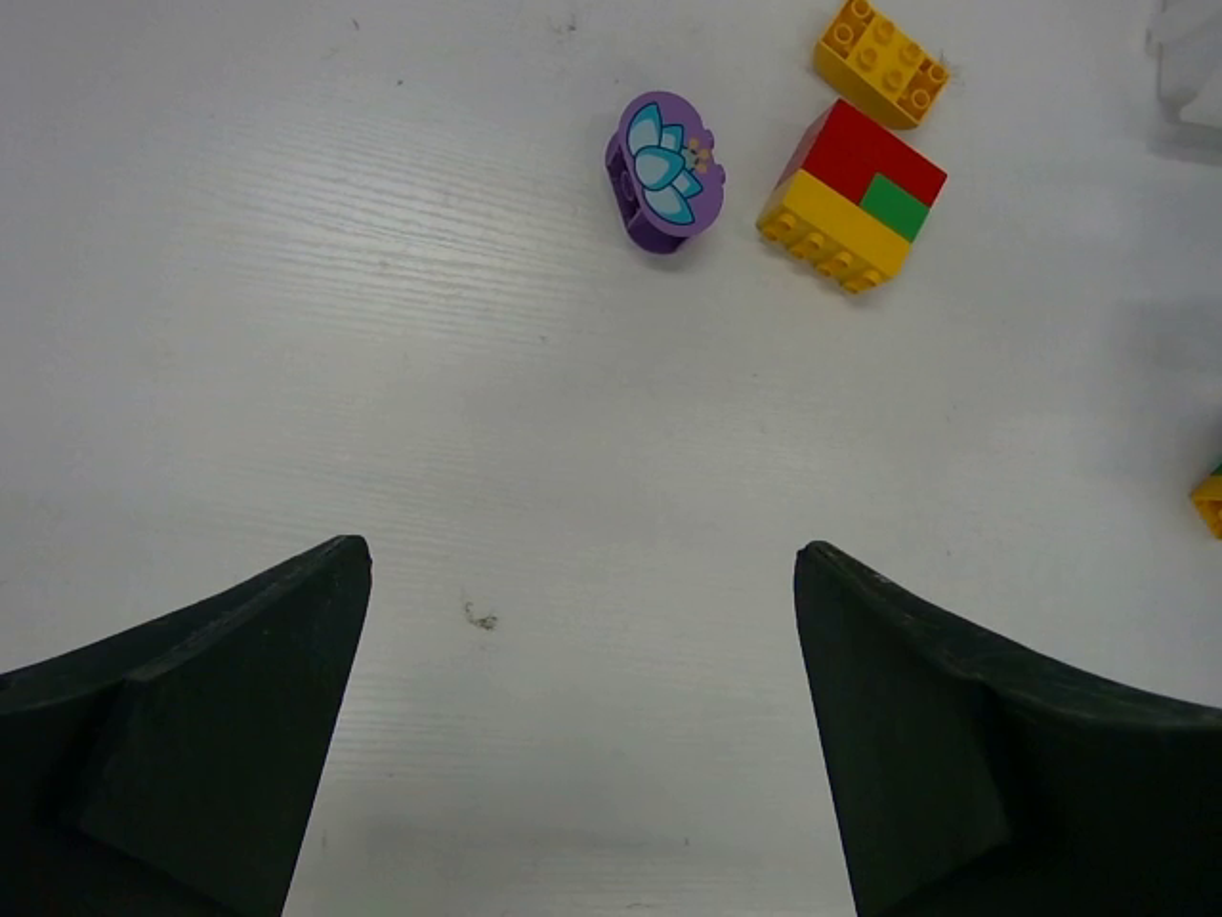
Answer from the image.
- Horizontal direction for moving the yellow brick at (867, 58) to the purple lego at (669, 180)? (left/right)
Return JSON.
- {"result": "left"}
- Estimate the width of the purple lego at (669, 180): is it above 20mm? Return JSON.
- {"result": true}
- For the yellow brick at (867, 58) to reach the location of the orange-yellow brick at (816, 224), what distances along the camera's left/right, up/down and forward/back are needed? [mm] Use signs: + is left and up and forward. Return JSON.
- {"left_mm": 29, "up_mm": -84, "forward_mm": -16}
